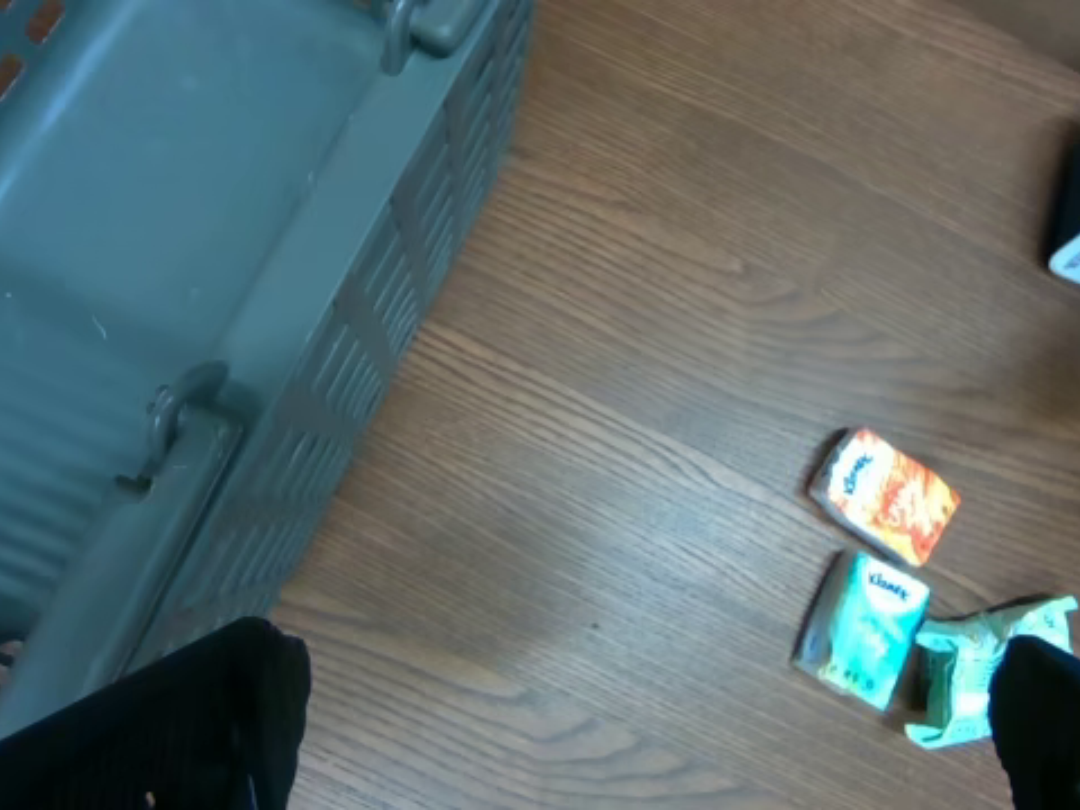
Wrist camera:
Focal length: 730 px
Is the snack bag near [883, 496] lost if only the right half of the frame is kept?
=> no
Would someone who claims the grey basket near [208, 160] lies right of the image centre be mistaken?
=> yes
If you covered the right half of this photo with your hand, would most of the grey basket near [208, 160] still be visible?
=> yes
